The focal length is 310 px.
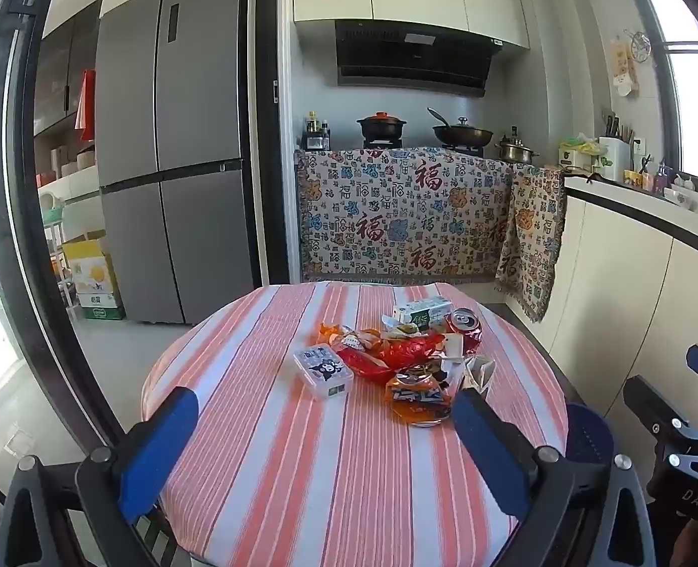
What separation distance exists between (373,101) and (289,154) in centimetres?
81.4

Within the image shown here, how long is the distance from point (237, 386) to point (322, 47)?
187.6 centimetres

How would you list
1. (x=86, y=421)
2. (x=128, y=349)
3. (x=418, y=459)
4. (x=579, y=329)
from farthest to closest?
(x=128, y=349)
(x=579, y=329)
(x=418, y=459)
(x=86, y=421)

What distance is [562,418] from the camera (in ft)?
1.06

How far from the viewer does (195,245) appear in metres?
1.28

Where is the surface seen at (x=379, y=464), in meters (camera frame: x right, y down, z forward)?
(0.038, 0.201, 0.302)

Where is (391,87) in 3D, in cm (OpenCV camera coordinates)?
(27.6, -116.3, 156.0)

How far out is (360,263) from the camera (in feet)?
4.45

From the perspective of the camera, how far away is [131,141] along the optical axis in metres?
1.10

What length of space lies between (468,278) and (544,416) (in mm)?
1105

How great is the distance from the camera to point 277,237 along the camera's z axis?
1254 mm

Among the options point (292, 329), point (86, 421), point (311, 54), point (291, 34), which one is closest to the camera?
point (86, 421)

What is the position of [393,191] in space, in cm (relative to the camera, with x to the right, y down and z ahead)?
(18.5, -37.8, 122.2)

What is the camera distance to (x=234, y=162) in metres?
1.16

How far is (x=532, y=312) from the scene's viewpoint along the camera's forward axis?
3.749 feet

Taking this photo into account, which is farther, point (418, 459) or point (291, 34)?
point (291, 34)

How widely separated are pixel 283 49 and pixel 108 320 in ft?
5.85

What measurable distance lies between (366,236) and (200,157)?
0.80 meters

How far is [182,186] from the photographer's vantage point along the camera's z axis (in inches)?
46.44

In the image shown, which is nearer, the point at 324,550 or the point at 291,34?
the point at 324,550

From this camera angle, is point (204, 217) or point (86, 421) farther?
point (204, 217)

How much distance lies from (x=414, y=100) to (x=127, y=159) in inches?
63.26

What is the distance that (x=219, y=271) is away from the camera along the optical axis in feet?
4.34
